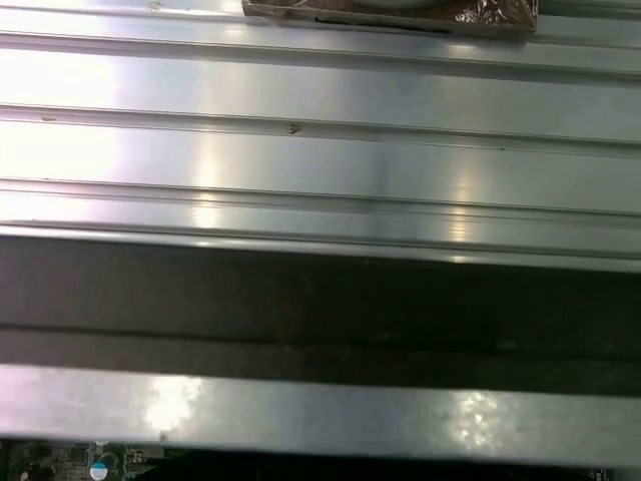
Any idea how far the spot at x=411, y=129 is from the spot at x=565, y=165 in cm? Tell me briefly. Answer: Best guess: 8.9 cm.
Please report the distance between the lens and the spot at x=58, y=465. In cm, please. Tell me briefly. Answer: Around 17.9 cm.
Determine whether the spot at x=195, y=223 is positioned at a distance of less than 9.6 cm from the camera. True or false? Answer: False
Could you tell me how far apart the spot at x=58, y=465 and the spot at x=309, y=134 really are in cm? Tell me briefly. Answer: Estimated: 20.2 cm.
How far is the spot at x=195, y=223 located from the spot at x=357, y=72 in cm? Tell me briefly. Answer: Close to 12.2 cm.
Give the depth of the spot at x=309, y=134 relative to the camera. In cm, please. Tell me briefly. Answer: That's 22.1 cm.
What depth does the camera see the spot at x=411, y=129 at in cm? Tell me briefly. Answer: That's 22.0 cm.
